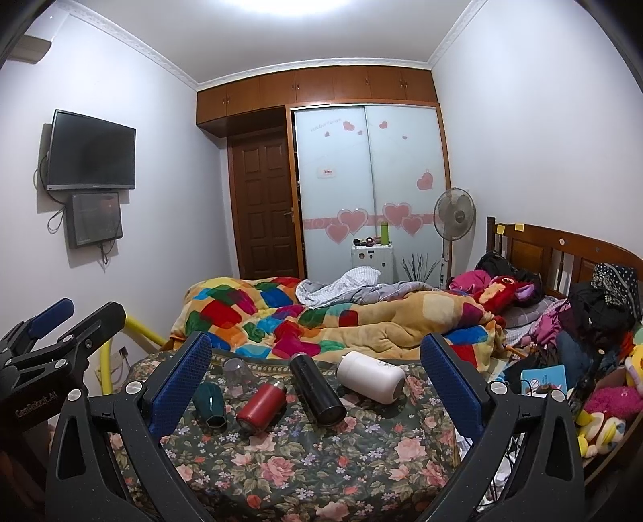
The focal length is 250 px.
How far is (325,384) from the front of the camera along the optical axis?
1.506ft

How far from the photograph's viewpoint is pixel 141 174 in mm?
1422

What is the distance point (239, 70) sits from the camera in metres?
1.896

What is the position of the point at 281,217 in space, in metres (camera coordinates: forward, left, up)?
(2.957, 0.387, 0.584)

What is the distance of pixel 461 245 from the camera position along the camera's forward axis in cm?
202.5

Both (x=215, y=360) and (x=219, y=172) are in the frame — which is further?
(x=219, y=172)

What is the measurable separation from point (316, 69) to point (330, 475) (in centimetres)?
284.1

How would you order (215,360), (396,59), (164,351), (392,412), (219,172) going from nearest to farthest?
(392,412)
(215,360)
(164,351)
(396,59)
(219,172)

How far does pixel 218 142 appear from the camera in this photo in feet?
8.970

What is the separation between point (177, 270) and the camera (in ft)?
6.325

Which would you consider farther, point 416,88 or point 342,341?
point 416,88

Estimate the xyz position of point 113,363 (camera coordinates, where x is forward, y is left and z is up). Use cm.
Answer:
(104.1, 120.7, -59.1)

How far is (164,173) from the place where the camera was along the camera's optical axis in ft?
5.639

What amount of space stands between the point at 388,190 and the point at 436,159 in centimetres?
61.9

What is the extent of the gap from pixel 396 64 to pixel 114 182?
2694mm

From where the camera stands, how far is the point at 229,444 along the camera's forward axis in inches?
14.40

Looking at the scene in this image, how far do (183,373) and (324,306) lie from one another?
3.449 ft

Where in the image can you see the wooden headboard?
(563,249)
